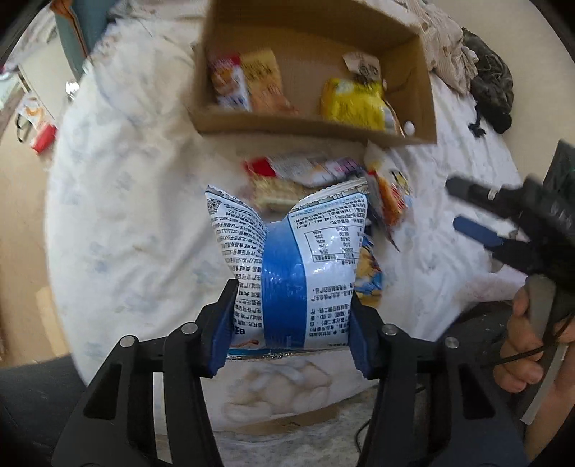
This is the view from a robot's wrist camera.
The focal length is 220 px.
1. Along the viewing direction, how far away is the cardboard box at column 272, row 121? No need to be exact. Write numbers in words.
Nineteen centimetres.
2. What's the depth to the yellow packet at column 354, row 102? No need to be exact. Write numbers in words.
Twenty-two centimetres.
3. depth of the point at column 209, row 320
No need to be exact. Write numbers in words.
Eight centimetres.
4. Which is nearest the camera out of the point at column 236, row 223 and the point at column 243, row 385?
The point at column 236, row 223.
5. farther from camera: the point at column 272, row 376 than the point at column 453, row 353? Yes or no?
Yes.
